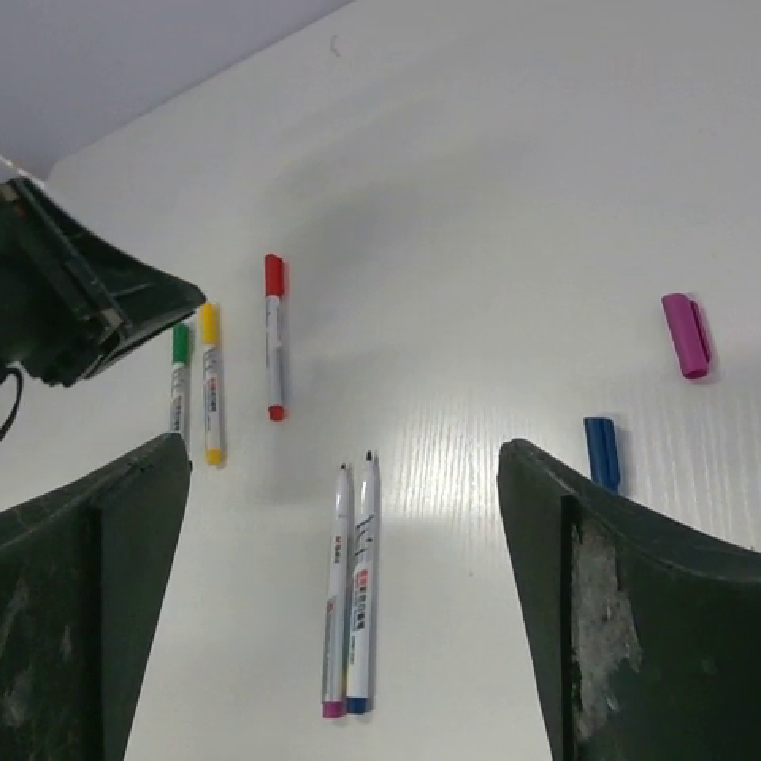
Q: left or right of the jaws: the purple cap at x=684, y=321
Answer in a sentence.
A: Relative to the end effector, the purple cap at x=684, y=321 falls on the right.
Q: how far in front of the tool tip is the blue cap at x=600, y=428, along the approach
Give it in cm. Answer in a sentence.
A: Looking down the gripper's axis, the fingertips are behind the blue cap at x=600, y=428 by 8.3 centimetres.
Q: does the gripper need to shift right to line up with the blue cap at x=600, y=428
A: yep
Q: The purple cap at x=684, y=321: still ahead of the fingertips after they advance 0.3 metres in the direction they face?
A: nope
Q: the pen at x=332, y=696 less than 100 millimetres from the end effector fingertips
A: nope
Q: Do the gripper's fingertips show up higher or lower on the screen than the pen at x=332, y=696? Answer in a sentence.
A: In the picture, the gripper's fingertips appear higher than the pen at x=332, y=696.
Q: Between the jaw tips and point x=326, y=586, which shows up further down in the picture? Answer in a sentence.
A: Point x=326, y=586 is further down in the picture.
